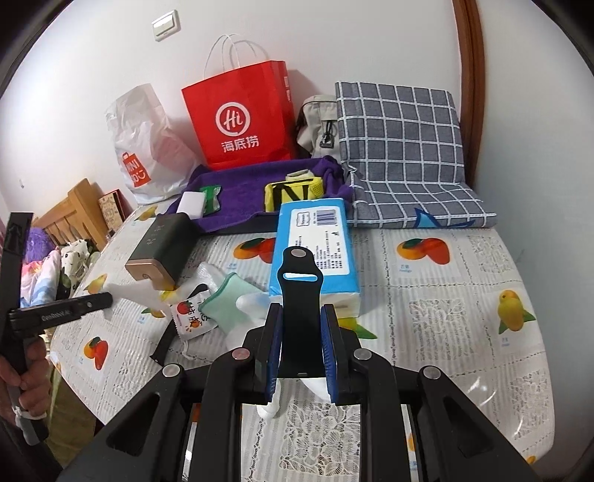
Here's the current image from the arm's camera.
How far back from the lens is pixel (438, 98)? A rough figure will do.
Its depth is about 13 in.
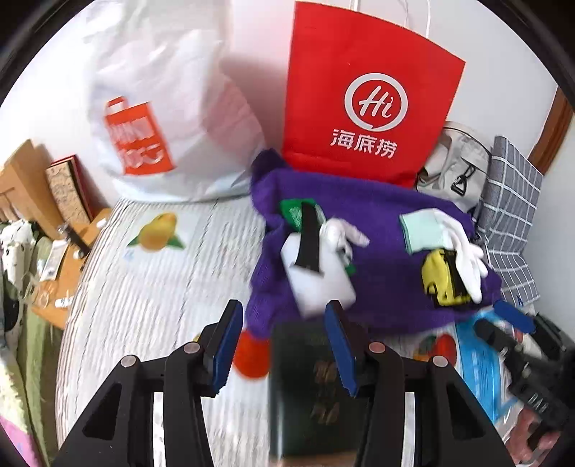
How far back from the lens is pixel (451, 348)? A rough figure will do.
Its depth is about 8 in.
